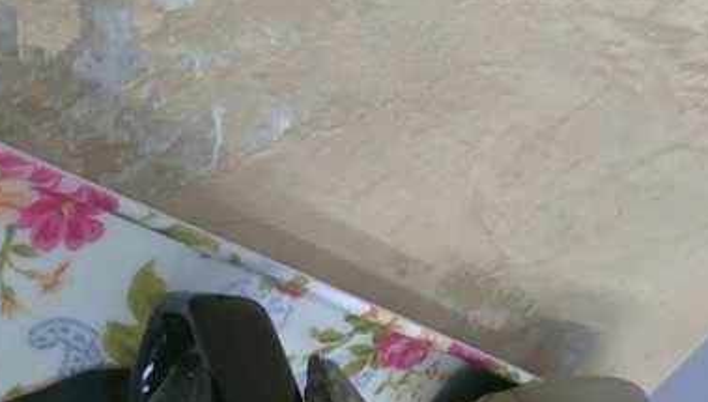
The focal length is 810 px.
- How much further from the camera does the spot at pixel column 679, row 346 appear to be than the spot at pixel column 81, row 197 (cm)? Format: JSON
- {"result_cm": 14.5}
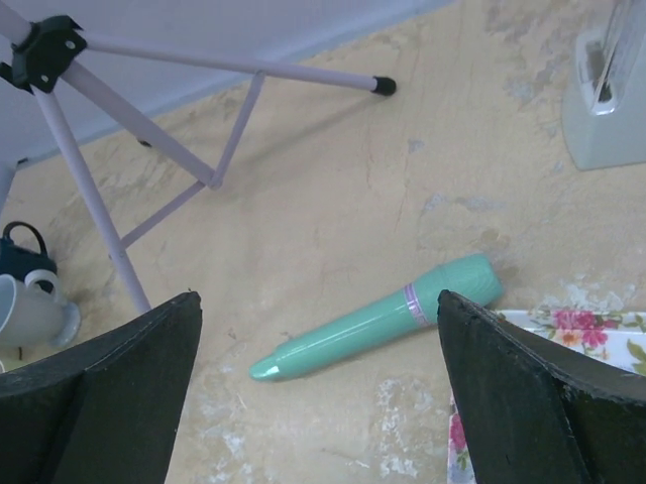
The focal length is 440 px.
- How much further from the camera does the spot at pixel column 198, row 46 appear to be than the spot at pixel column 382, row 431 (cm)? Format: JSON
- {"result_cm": 24.7}
